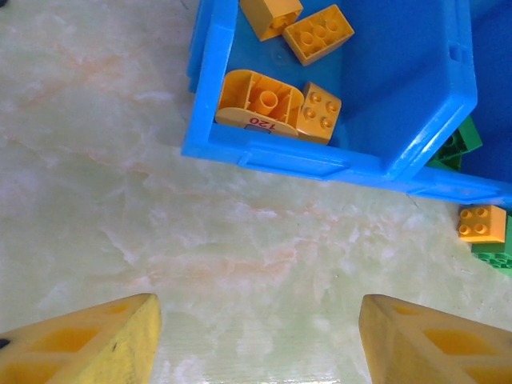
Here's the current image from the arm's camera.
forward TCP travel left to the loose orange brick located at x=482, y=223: 179 millimetres
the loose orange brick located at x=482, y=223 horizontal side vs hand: Right
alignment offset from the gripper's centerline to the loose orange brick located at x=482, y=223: Right by 210 millimetres, then down by 98 millimetres
